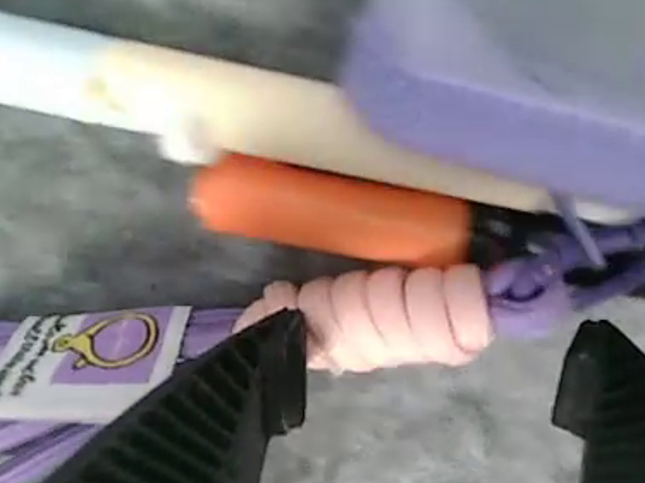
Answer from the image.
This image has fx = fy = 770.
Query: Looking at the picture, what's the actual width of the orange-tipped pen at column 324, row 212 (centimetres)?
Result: A grasp on the orange-tipped pen at column 324, row 212 requires a jaw opening of about 1.3 centimetres.
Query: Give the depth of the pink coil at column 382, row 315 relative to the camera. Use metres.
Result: The pink coil at column 382, row 315 sits 0.125 metres from the camera.
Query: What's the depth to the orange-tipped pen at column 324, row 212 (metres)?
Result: From the viewpoint of this photo, the orange-tipped pen at column 324, row 212 is 0.123 metres away.
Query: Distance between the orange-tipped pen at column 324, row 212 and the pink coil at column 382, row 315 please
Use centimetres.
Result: The distance separating the orange-tipped pen at column 324, row 212 and the pink coil at column 382, row 315 is roughly 1.9 centimetres.
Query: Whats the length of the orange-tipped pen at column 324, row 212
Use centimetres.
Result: The physical length of the orange-tipped pen at column 324, row 212 comes to roughly 4.5 centimetres.
